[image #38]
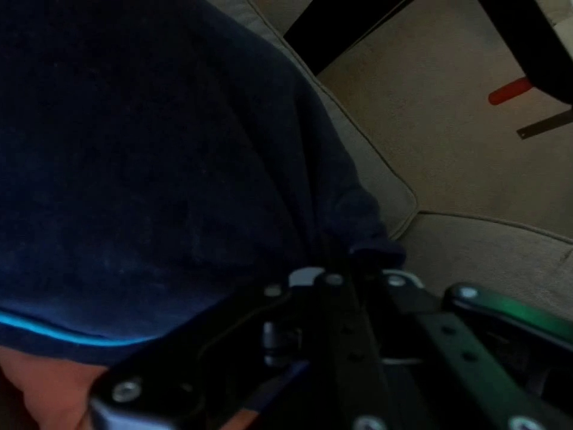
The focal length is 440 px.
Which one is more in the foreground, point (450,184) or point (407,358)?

Point (407,358).

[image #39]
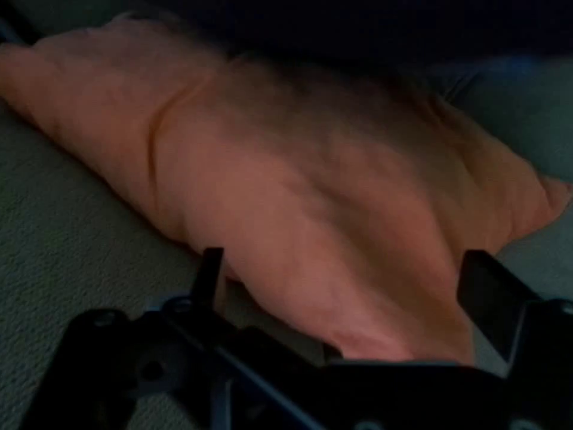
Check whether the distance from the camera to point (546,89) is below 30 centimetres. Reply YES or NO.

NO.

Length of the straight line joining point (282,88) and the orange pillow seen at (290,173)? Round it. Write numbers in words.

Six centimetres.

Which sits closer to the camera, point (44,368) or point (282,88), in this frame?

Point (44,368).

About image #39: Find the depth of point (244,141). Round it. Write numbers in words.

Twenty-five centimetres.

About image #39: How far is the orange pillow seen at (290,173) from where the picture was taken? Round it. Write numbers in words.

Twenty-four centimetres.

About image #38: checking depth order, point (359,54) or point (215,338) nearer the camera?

Point (215,338).

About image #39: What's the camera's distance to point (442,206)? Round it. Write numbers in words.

Twenty-five centimetres.

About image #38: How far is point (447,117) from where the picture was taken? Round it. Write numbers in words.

One hundred thirty-six centimetres.

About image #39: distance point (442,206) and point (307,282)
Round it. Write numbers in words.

Nine centimetres.

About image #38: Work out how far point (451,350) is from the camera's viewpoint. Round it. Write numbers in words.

Nine centimetres.

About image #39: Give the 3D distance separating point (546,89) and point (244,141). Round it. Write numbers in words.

Forty-one centimetres.

